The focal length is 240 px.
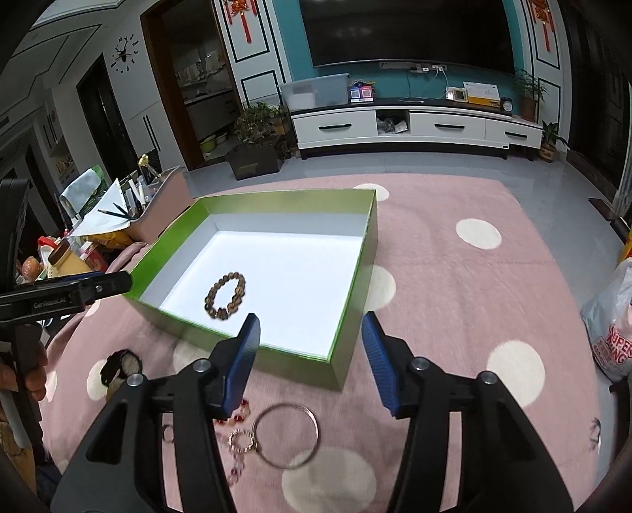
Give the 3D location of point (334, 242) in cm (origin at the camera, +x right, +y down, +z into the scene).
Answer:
(3.0, -1.9, 32.4)

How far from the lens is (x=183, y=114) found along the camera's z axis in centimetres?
211.2

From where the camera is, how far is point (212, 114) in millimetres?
2789

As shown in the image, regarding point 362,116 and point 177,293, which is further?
point 362,116

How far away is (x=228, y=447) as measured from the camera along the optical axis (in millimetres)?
154

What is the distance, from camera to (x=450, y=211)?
1.078 feet

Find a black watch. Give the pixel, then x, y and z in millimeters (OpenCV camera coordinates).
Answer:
(120, 364), at (-225, 127, 196)

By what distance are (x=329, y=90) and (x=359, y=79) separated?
35.6 centimetres

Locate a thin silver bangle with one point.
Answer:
(286, 436)

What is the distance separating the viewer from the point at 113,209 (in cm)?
43.6

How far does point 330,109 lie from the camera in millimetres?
1466

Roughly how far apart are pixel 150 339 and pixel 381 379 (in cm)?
30.6

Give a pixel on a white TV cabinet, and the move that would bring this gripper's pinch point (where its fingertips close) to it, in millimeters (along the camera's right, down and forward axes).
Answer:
(415, 126), offset (720, -948, 1294)

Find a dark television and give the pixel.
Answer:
(407, 31)

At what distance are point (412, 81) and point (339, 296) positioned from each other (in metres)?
1.98

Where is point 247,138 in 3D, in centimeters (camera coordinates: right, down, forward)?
(-53.8, -96.9, 178.2)

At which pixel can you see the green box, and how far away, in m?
(355,276), 0.181 m

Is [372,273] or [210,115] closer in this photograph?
[372,273]

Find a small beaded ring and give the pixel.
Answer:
(241, 439)

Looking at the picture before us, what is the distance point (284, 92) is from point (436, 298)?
1.75 m

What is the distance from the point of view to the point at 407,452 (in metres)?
0.04

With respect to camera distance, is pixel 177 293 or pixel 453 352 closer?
pixel 453 352

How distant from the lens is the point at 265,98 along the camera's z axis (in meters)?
1.74
